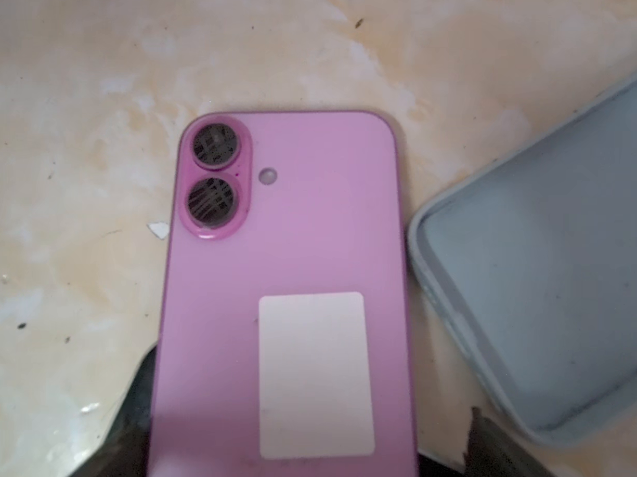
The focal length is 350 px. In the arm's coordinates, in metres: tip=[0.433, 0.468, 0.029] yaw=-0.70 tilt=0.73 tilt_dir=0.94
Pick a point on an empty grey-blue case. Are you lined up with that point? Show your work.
Empty grey-blue case: pixel (609, 282)
Spot straight below the gripper: (301, 451)
Gap right in the image ≈ 0.095 m
Gap up in the image ≈ 0.044 m
Image right, in the arm's axes = (cos(yaw), sin(yaw)) = (cos(-0.70), sin(-0.70)) = (0.765, -0.644)
Image up, in the arm's axes = (-sin(yaw), cos(yaw)) = (0.644, 0.765)
Move = gap right × image right + gap up × image up = 0.095 × (0.765, -0.644) + 0.044 × (0.644, 0.765) = (0.101, -0.028) m
Goal = tip + move = (0.433, 0.468) + (0.101, -0.028) = (0.534, 0.440) m
Distance to move = √(0.101² + (-0.028)²) = 0.105 m
Lined up (within 0.02 m)? 0.105 ≥ 0.02, so no
